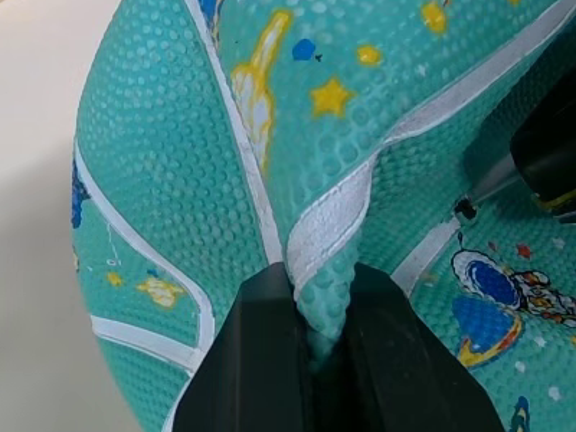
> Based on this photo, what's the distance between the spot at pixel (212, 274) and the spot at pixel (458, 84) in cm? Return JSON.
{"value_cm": 5.6}
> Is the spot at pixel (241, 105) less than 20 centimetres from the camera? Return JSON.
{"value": true}
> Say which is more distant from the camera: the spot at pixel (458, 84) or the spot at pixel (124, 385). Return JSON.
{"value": "spot at pixel (124, 385)"}
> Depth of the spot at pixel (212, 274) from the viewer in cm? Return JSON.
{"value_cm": 11.1}
